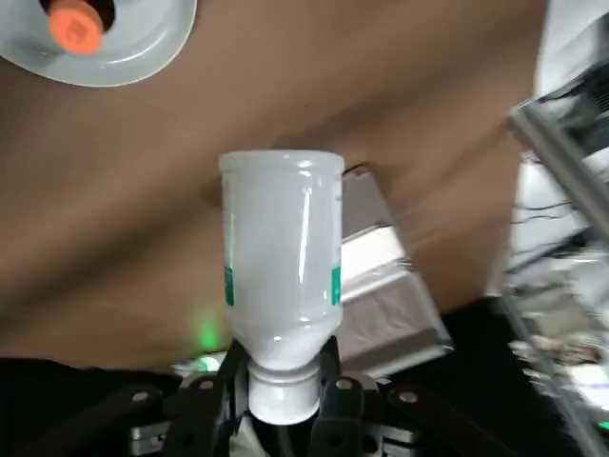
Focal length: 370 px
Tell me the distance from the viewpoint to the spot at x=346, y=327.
Approximately 27.0 inches.

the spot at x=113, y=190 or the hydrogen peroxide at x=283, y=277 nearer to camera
That's the hydrogen peroxide at x=283, y=277.

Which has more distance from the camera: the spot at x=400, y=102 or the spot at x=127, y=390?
That would be the spot at x=400, y=102.

